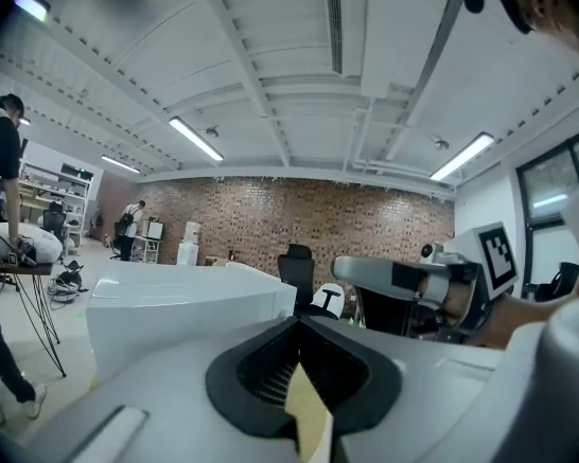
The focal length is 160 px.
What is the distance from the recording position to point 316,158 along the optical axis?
121.07 inches

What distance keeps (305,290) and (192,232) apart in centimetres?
273.2

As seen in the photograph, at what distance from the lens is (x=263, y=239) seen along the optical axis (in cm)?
310.6

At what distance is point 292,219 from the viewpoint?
3.030 m

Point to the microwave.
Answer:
[177, 305]

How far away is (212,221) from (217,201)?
468 mm

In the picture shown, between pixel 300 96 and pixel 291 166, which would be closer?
pixel 300 96

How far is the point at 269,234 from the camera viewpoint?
309.0 centimetres

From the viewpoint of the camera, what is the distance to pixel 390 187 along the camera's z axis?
2606 millimetres

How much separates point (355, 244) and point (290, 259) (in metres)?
1.490

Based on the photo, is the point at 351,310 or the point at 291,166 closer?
the point at 351,310

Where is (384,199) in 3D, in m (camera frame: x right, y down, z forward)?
(1.752, -0.618, 2.671)

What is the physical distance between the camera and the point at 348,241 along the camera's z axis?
272.8 centimetres

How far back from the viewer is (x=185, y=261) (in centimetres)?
300.2

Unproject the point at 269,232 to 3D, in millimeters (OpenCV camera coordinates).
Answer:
(-381, 19, 3099)

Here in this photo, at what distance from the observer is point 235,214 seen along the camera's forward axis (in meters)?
3.337

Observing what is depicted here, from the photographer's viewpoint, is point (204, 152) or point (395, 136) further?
point (204, 152)

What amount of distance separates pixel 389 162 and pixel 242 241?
314.9 cm
